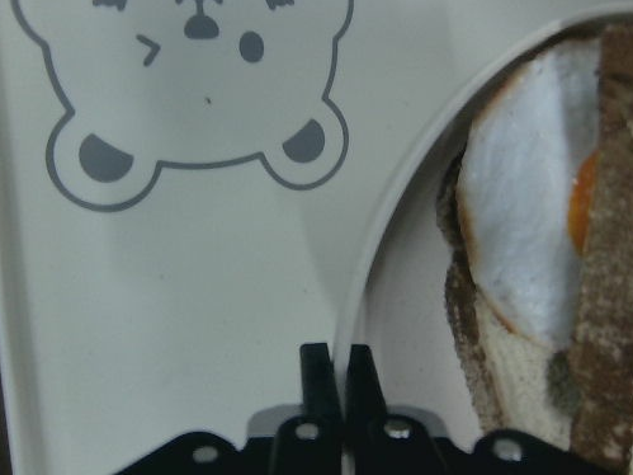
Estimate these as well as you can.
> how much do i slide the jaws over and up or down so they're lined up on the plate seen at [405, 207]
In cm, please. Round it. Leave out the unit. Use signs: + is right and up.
(2, 4)
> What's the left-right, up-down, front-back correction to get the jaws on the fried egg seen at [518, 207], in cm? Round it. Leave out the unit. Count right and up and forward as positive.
(5, 5, 1)
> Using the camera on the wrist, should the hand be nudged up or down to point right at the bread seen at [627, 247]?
up
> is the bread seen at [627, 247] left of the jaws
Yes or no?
no
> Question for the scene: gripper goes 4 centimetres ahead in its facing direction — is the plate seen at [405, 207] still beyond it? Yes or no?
no
